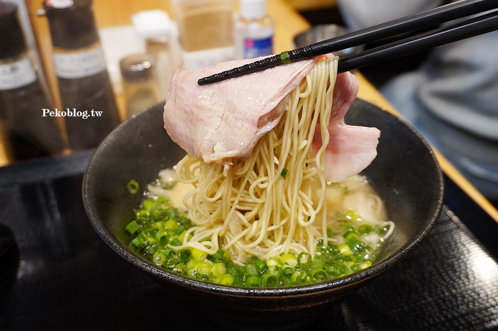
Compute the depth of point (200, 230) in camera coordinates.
~37.6 cm
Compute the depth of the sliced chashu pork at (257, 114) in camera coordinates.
~31.4 cm
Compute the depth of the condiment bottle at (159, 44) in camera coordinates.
~57.0 cm
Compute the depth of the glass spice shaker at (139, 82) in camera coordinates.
~52.5 cm
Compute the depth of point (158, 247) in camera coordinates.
~36.8 cm
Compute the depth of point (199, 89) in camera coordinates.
~33.4 cm
